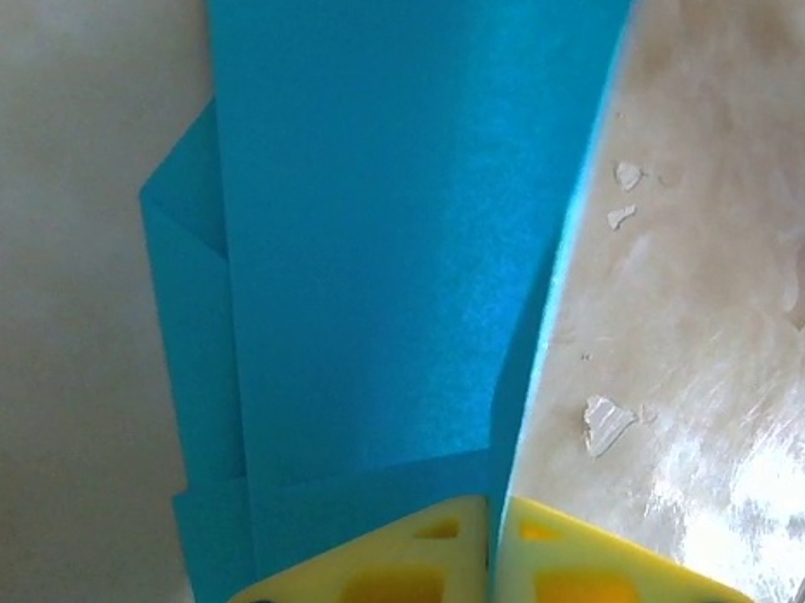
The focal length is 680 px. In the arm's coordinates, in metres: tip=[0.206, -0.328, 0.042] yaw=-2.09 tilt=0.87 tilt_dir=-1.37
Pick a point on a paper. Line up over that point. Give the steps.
Paper: pixel (425, 175)
Going straight down, the gripper lands at: (386, 497)
Offset right in the image ≈ 0.006 m
Offset up in the image ≈ 0.055 m
Image right, in the arm's axes = (cos(yaw), sin(yaw)) = (cos(-2.09), sin(-2.09)) = (-0.496, -0.868)
Image up, in the arm's axes = (-sin(yaw), cos(yaw)) = (0.868, -0.496)
Move = offset right × image right + offset up × image up = 0.006 × (-0.496, -0.868) + 0.055 × (0.868, -0.496) = (0.045, -0.032) m
Goal = tip + move = (0.206, -0.328) + (0.045, -0.032) = (0.251, -0.360) m
Distance to move = √(0.045² + (-0.032)²) = 0.055 m
Lined up before the move (within 0.02 m)? 0.055 ≥ 0.02, so no
